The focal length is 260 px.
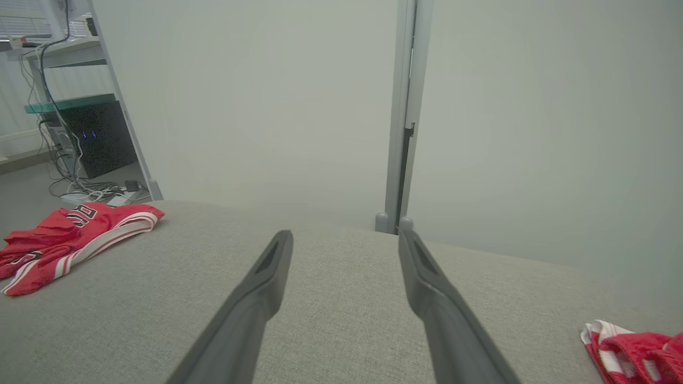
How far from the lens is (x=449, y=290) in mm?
76

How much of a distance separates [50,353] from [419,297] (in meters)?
0.40

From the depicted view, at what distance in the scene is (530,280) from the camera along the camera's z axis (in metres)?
0.36

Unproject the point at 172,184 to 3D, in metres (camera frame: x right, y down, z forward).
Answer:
(-0.690, -0.123, 1.072)

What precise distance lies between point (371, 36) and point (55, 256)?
714 mm

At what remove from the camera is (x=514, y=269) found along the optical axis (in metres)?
0.38

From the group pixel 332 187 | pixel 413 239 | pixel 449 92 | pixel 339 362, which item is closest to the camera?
pixel 413 239

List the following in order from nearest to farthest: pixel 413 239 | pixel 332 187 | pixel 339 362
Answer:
pixel 413 239 < pixel 339 362 < pixel 332 187

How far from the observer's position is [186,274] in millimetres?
359

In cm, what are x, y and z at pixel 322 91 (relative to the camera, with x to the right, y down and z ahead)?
(-4.7, -32.4, 69.0)

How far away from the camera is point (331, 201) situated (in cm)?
84.5

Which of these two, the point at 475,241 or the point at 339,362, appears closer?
the point at 339,362

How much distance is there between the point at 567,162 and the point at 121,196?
6.600 feet

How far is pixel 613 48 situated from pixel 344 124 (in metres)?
0.56

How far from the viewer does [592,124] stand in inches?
20.42

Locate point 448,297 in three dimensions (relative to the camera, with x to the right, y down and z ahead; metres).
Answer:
(0.031, 0.024, 0.074)

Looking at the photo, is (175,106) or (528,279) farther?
(175,106)

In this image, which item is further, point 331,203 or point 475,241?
point 331,203

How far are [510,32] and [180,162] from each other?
42.65 inches

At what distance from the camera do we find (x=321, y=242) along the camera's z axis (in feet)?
1.43

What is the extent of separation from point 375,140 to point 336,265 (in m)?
0.44

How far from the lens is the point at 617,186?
0.55 meters

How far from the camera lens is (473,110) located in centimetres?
58.8
